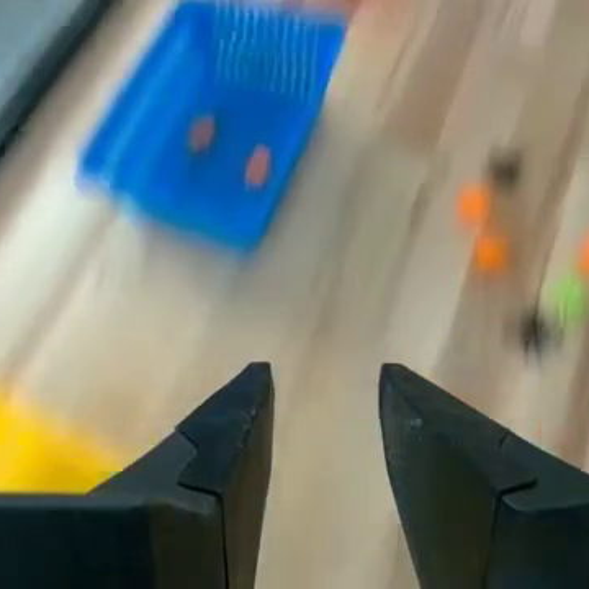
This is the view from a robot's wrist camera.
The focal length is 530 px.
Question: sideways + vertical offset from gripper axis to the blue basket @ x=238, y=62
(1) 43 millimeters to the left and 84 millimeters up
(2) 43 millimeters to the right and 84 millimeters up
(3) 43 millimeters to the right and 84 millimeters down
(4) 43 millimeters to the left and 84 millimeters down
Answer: 1

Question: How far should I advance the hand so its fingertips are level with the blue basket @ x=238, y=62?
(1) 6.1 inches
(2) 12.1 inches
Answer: 2

